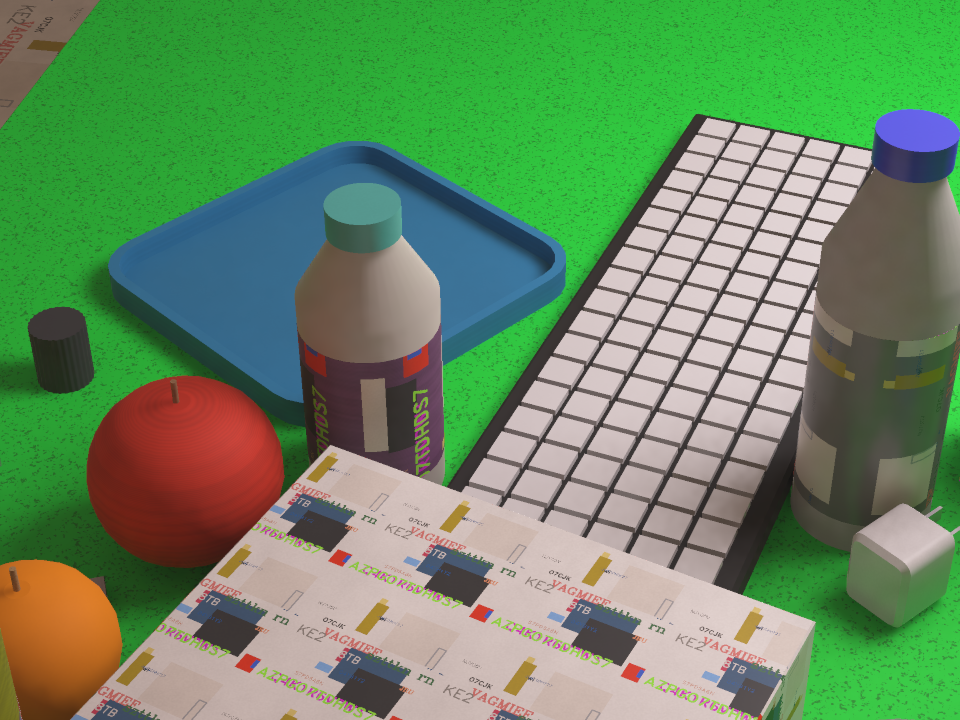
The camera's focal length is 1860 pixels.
**Question:** Point (x=862, y=454) is how far from the camera (millimetres)?
**Answer:** 730 millimetres

**Question:** How far is the keyboard seen at (x=680, y=359) from me, looking through this camera (millimetres)?
**Answer:** 839 millimetres

**Question:** i need the depth for the cap seen at (x=61, y=350)
Report lengths in millimetres.
**Answer:** 834 millimetres

**Question:** is the plug seen at (x=901, y=563) more distant from the lens than the tray seen at (x=273, y=233)
Reply YES or NO.
**Answer:** NO

**Question:** If I drew a straight line from the keyboard seen at (x=680, y=359) to the cap seen at (x=61, y=350), how long would it be (millimetres)?
**Answer:** 278 millimetres

**Question:** Give me the depth of point (x=616, y=535). Report lengths in millimetres.
**Answer:** 746 millimetres

**Question:** am i right that point (x=903, y=464) is further from camera than point (x=747, y=320)
Reply YES or NO.
**Answer:** NO

